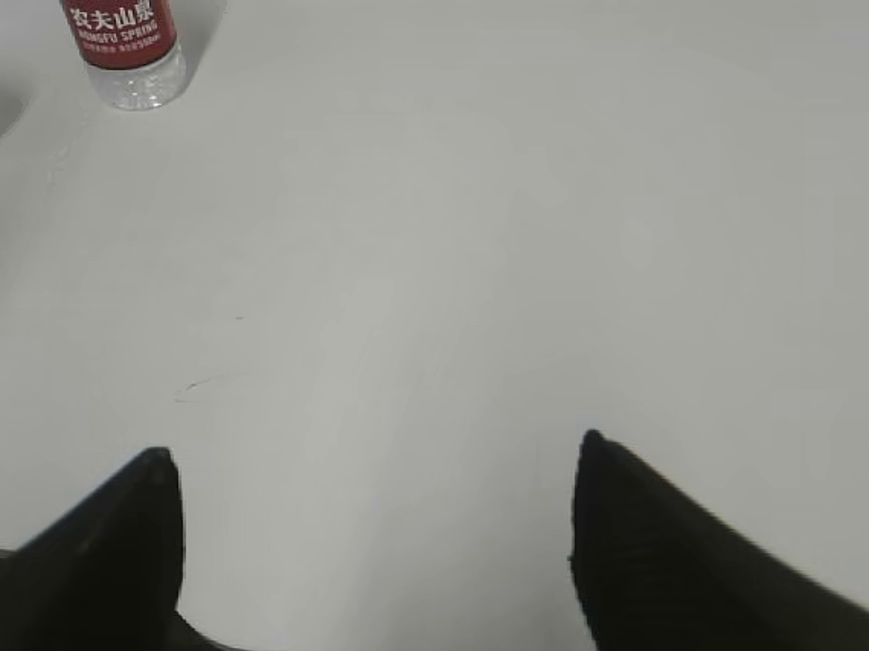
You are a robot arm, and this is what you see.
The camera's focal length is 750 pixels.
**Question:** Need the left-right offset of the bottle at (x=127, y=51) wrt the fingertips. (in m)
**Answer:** left by 0.150

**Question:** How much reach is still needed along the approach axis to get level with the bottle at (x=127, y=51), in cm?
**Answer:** 41.2

